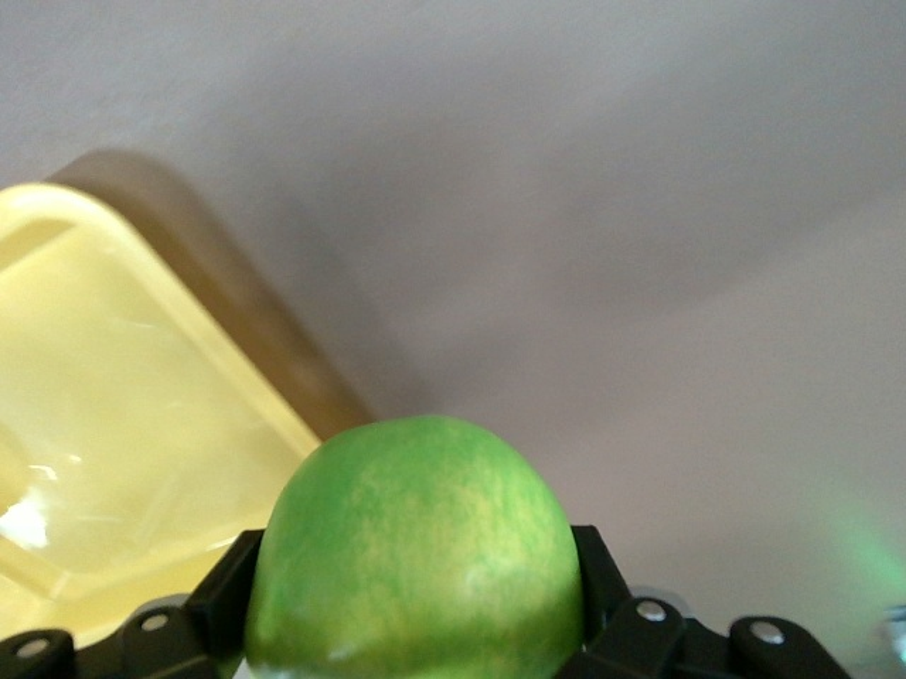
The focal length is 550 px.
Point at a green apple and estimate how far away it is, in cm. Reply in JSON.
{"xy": [419, 558], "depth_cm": 11.0}
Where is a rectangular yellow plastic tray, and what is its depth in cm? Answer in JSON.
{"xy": [149, 446], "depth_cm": 33.1}
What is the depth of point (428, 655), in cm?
10.4
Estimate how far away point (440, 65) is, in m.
0.22
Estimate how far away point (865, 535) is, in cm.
37.8
